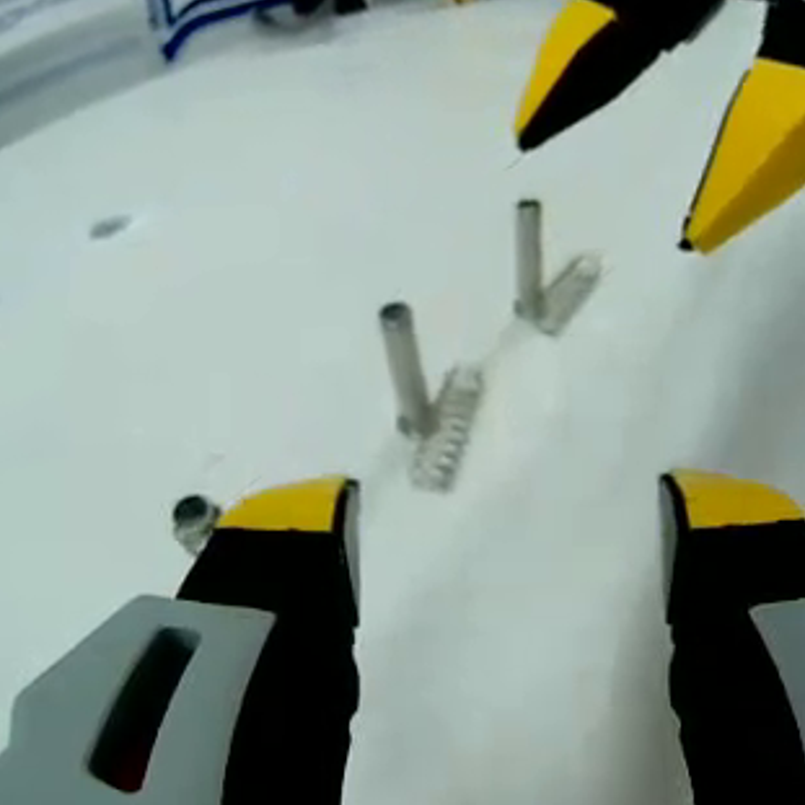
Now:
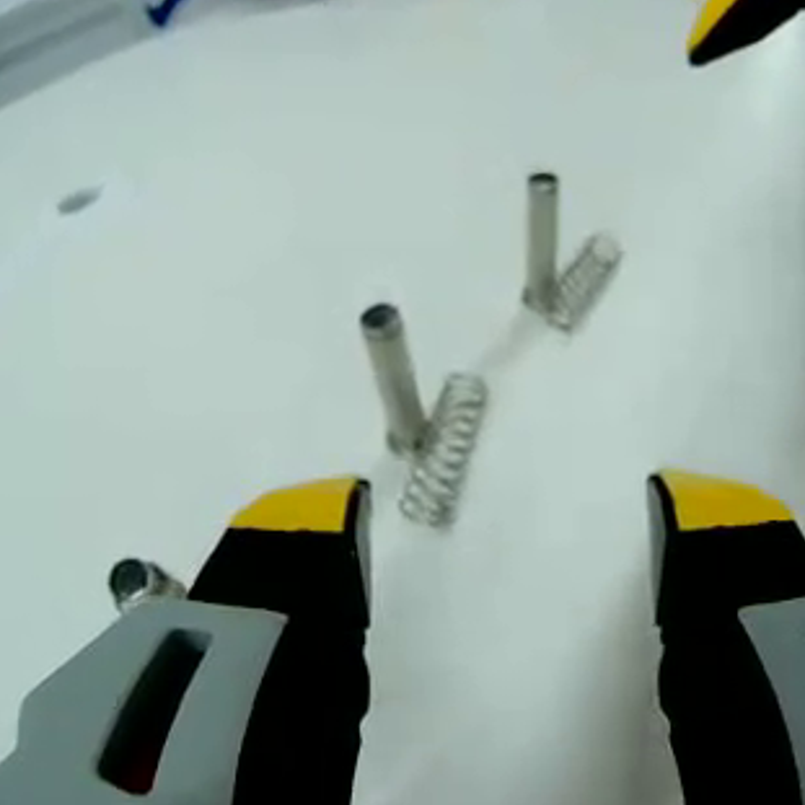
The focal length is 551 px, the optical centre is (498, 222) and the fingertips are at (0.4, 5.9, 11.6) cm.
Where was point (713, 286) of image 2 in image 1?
[683, 298]
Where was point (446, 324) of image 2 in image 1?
[448, 329]
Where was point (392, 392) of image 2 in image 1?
[403, 377]
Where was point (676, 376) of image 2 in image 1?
[648, 373]
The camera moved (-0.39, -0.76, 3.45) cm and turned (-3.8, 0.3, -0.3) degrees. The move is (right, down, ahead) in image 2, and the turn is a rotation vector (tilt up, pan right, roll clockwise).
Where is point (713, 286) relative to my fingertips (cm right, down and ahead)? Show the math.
Match in image 1: (683, 298)
Lens distortion: small
Corrected for the turn = (683, 298) rotated by (3.8, -0.3, 0.3) degrees = (678, 262)
Shift in x = 678 - 713 = -35 px
Pixels from centre = 678 - 498 = 180 px
Depth = (focal length * move right - pixels from centre * move ahead) / shift = (551 * (-0.39) - 180 * 3.45) / (-35) = (-214.89 - 621) / (-35) = -835.89 / (-35) = 23.9 cm
Right of the camera ~ 9.9 cm
Down from the camera ~ 2.9 cm
Offset = (right, down, depth) - fingertips = (9.9, 2.9, 23.9) - (0.4, 5.9, 11.6) = (9.5, -3.0, 12.3) cm
If I closed now, would that point be between the fingertips? no
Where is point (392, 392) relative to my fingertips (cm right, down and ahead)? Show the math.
Match in image 1: (403, 377)
Lens distortion: small
Corrected for the turn = (403, 377) rotated by (3.8, -0.3, 0.3) degrees = (401, 338)
Shift in y = 338 - 392 = -54 px
Pixels from centre = 338 - 222 = 116 px
Depth = (focal length * move down - pixels from centre * move ahead) / shift = (551 * (-0.76) - 116 * 3.45) / (-54) = (-418.76 - 400.2) / (-54) = -818.96 / (-54) = 15.2 cm
Right of the camera ~ -3.1 cm
Down from the camera ~ 4.9 cm
Offset = (right, down, depth) - fingertips = (-3.1, 4.9, 15.2) - (0.4, 5.9, 11.6) = (-3.5, -1.0, 3.6) cm
If I closed now, would that point be between the fingertips? no
